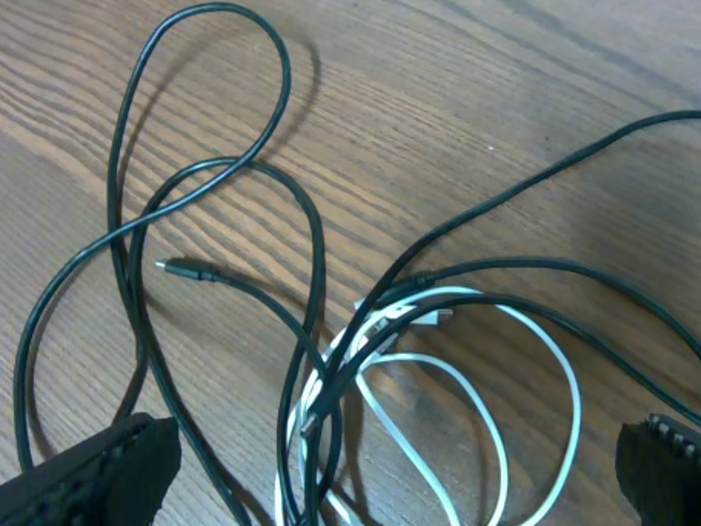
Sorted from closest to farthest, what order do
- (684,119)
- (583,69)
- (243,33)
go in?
(684,119), (583,69), (243,33)

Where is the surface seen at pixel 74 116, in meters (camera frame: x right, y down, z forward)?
(-0.167, -0.090, 0.323)

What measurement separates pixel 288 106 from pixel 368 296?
0.128 metres

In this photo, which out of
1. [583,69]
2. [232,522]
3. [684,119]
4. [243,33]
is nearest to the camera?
[232,522]

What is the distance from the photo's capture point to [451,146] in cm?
26.5

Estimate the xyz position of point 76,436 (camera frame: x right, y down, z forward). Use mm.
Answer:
(-128, 82, 247)

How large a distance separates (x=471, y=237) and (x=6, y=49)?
33.5cm

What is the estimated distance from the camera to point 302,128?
11.32 inches

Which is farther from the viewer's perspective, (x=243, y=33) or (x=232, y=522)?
(x=243, y=33)

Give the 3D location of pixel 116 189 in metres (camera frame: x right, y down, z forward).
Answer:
(-0.130, -0.041, 0.294)

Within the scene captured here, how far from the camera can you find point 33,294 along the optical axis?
28.1cm

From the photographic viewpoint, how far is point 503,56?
0.920 ft

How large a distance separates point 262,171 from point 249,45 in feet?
0.308

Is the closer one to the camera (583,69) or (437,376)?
(437,376)

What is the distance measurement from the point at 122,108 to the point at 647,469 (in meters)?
0.323

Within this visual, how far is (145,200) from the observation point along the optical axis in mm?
290

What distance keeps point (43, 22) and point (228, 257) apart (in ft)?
0.771

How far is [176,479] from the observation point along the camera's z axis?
230 mm

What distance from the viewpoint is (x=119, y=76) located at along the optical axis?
328 mm

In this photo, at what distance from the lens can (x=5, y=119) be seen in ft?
1.090

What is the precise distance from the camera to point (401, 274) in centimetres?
24.4

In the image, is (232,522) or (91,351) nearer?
(232,522)

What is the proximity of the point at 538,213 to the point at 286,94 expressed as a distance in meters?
0.155
